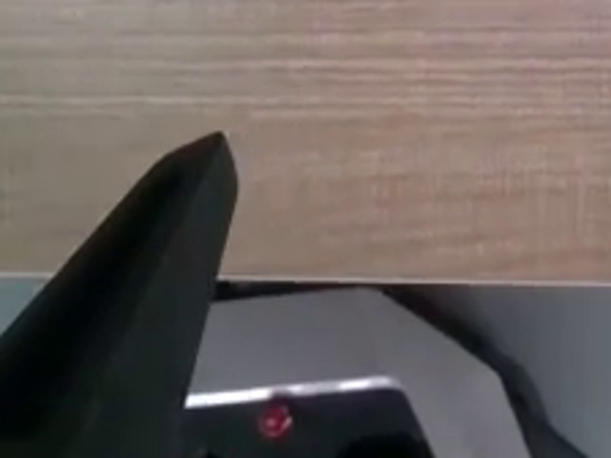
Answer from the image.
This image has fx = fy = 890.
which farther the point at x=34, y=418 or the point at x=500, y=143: point at x=500, y=143
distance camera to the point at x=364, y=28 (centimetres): 32
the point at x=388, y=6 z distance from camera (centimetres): 31
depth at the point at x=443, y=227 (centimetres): 31
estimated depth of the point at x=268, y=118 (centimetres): 33
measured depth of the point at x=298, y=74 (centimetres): 33
